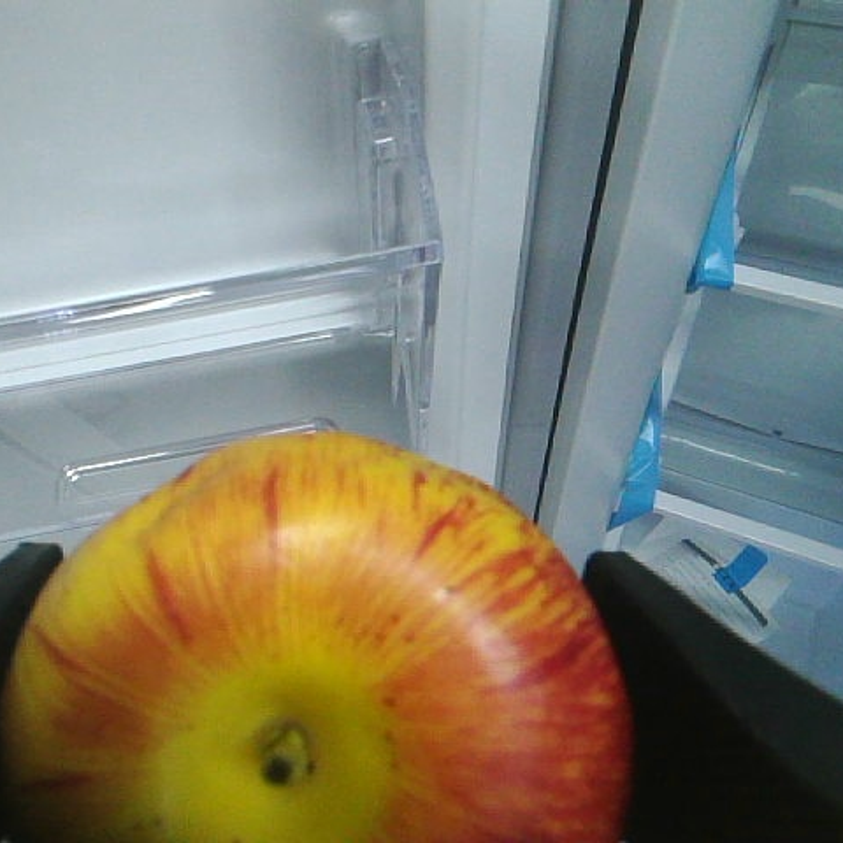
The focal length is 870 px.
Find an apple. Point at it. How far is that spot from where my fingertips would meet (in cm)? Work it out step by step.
Where the fingertips would meet: at (331, 614), depth ≈ 12.0 cm
Apple: at (348, 598), depth ≈ 8.6 cm
Ahead = object depth - fingertip depth = 8.6 - 12.0 = -3.4 cm
Right of the fingertips ≈ 0.2 cm
Down from the fingertips ≈ -1.0 cm
Distance = √(ahead² + right² + down²) = √((-3.4)² + 0.2² + (-1.0)²) = 3.5 cm
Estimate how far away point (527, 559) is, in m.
0.10
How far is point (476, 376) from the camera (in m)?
0.35
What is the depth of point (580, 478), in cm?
43.1
